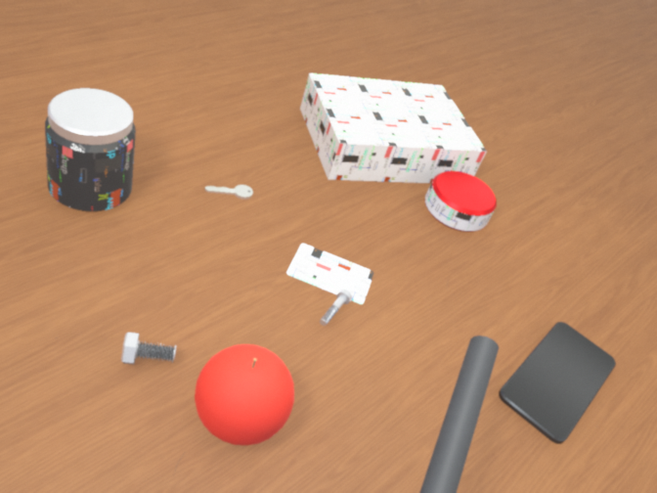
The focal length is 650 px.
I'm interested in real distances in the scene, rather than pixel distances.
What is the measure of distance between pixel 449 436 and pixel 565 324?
34.7cm

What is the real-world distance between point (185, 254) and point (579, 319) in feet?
1.467

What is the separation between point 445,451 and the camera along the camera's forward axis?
42.6 centimetres

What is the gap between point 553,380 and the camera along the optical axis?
66.0 cm

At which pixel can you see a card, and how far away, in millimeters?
[330, 272], 702 millimeters

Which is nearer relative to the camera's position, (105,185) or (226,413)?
(226,413)

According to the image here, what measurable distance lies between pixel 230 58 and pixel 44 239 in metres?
0.461

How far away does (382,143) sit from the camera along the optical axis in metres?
0.806

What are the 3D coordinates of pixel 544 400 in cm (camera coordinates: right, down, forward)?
(20.9, 14.9, 63.8)

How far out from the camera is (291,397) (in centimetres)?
51.4

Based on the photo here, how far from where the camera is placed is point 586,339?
2.351 feet

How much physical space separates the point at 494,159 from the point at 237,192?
40.9 centimetres

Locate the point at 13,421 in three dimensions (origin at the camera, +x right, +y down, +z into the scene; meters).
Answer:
(-0.242, 0.134, 0.497)

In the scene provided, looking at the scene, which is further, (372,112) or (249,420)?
(372,112)

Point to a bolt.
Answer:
(341,300)

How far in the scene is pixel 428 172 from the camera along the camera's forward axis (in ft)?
2.815

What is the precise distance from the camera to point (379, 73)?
41.96 inches

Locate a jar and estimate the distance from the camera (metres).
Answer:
[89, 150], 0.619 metres

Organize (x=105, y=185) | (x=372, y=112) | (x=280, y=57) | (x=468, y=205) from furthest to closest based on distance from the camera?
(x=280, y=57) > (x=372, y=112) > (x=468, y=205) > (x=105, y=185)

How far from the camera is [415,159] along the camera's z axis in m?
0.836
